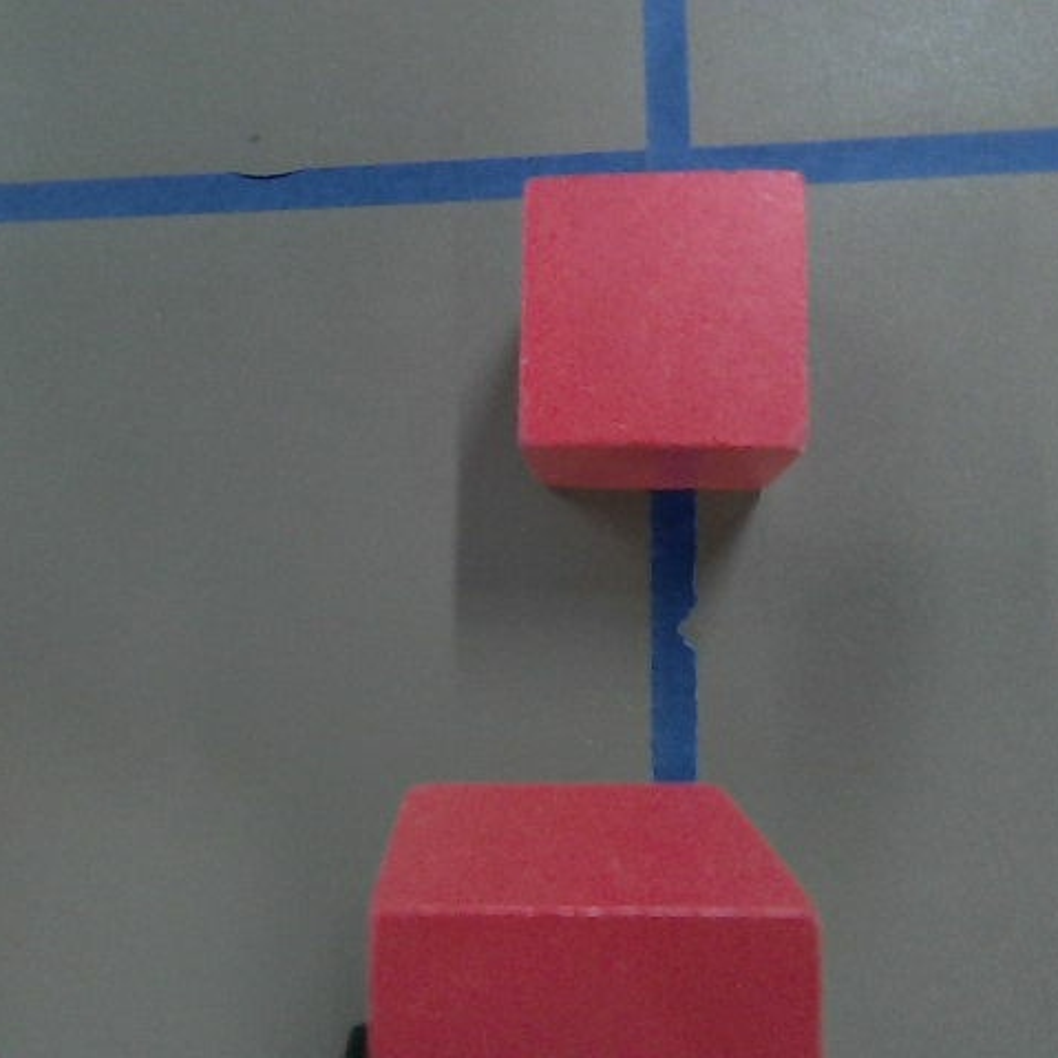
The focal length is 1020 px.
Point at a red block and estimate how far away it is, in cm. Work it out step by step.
Location: (557, 919)
Opposite edges: (374, 921), (816, 921)
Apparent size = 816 - 374 = 442 px
Physical size: about 5.7 cm
Depth = focal length * physical size / apparent size = 1020 * 5.7 / 442 = 13.2 cm
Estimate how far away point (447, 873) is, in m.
0.14
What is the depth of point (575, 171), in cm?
23.4
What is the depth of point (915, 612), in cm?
21.5
